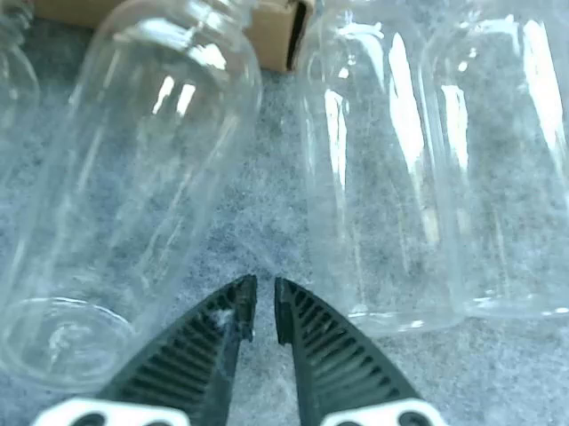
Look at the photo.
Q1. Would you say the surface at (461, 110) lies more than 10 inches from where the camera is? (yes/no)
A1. no

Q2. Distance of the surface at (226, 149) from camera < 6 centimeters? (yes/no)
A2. no

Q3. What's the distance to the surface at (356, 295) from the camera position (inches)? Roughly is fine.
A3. The surface at (356, 295) appears at a camera distance of 5 inches.

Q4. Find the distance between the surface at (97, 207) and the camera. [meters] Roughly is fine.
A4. Along the camera's viewing axis, the surface at (97, 207) is 0.13 meters out.

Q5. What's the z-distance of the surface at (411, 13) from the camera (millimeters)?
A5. Along the camera's viewing axis, the surface at (411, 13) is 152 millimeters out.

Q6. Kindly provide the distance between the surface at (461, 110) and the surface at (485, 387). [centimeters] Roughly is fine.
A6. The distance from the surface at (461, 110) to the surface at (485, 387) is 10 centimeters.

